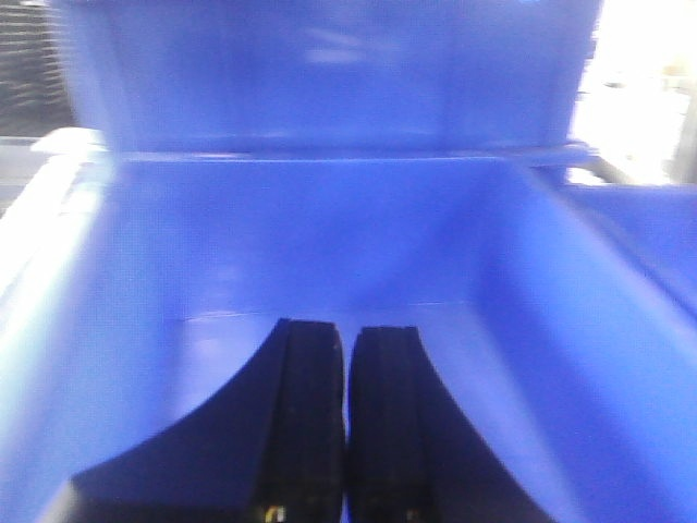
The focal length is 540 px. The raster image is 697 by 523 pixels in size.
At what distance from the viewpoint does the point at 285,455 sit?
7.5 cm

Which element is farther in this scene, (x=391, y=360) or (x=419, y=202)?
(x=419, y=202)

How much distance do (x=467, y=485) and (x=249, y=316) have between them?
1.523ft

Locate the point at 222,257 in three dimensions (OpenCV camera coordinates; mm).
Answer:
(-101, 18, 483)

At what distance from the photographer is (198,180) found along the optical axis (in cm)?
44.3

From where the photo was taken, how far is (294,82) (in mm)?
434

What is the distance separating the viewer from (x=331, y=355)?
9.8 centimetres

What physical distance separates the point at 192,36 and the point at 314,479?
0.394 meters

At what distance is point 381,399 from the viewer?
8.9 centimetres

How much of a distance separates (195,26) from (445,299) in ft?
1.101

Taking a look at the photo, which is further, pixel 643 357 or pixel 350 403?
pixel 643 357

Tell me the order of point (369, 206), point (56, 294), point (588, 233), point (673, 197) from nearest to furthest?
point (56, 294)
point (588, 233)
point (369, 206)
point (673, 197)

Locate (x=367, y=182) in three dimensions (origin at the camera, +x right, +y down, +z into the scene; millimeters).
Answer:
(28, -48, 464)

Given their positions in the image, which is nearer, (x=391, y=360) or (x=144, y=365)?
(x=391, y=360)

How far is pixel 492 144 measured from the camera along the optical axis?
49.1 centimetres

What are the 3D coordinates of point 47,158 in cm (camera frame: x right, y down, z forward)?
(-44.2, -12.1, 83.3)

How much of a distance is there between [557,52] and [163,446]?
472mm

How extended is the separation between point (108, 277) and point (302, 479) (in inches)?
12.20

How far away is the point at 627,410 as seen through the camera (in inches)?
12.13

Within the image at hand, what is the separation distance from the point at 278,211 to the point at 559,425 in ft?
0.893

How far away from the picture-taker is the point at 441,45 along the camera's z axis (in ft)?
1.424

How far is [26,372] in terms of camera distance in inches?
9.30

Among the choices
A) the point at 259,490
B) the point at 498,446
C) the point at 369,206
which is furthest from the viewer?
the point at 369,206
